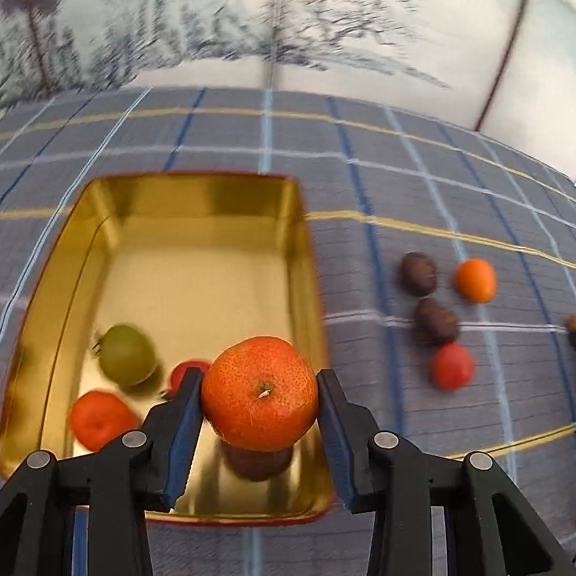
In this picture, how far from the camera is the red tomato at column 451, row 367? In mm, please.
188 mm
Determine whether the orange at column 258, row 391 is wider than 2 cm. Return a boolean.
True
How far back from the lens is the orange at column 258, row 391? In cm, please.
9.7 cm
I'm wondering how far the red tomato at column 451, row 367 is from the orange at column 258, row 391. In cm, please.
15.9 cm
